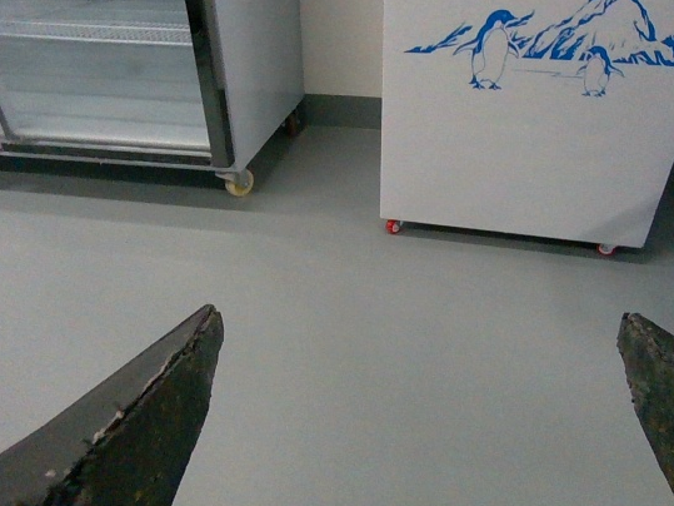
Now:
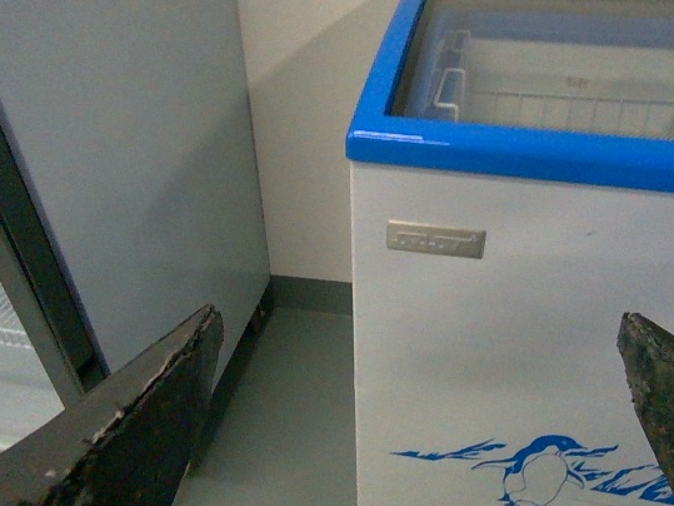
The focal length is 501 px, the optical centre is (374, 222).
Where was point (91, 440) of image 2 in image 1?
on the gripper
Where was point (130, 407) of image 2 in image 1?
on the gripper
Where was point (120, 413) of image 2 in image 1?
on the gripper
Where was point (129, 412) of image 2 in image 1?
on the gripper
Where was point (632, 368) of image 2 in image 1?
on the gripper
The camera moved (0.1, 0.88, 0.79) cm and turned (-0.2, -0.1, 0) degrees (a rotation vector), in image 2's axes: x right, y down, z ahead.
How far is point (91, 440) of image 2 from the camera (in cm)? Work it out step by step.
Same point in image 1: it moves with the camera, so can't triangulate
Depth by eye ≈ 6.4 cm
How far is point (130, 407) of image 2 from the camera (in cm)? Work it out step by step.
Same point in image 1: it moves with the camera, so can't triangulate
Depth by eye ≈ 7.0 cm
